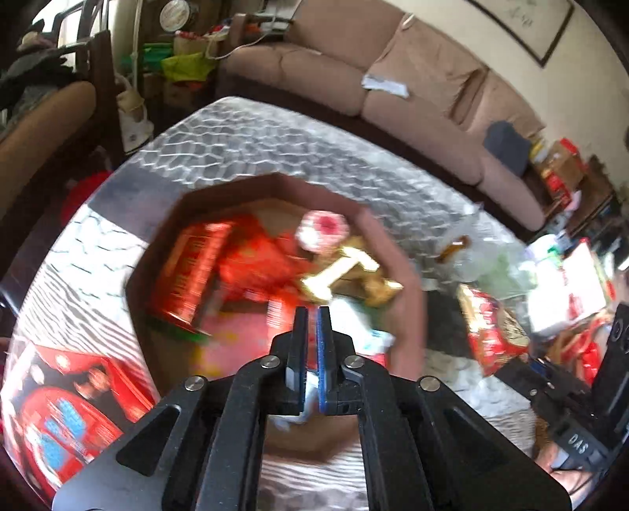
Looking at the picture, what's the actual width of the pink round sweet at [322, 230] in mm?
47 mm.

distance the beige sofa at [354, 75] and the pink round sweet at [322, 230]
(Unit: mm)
1033 mm.

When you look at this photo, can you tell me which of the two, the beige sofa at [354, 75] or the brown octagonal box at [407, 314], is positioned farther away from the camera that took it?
The beige sofa.

